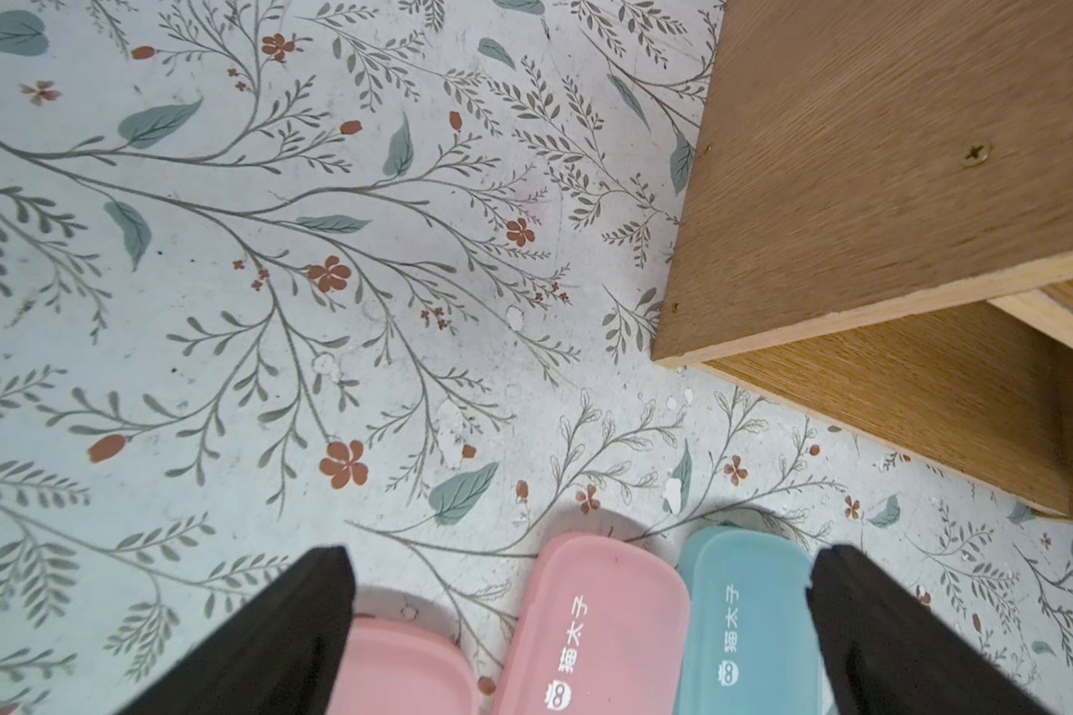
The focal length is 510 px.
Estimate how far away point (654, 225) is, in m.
0.290
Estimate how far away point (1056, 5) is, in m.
0.127
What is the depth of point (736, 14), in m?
0.329
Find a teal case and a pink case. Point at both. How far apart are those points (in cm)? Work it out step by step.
Teal case: at (749, 676), depth ~ 22.9 cm
Pink case: at (608, 606), depth ~ 21.4 cm
Gap across the image ~ 7.5 cm
Depth gap = 22.9 - 21.4 = 1.5 cm
Total distance = sqrt(gap across the image**2 + depth gap**2) = sqrt(7.5**2 + 1.5**2) = 7.6 cm
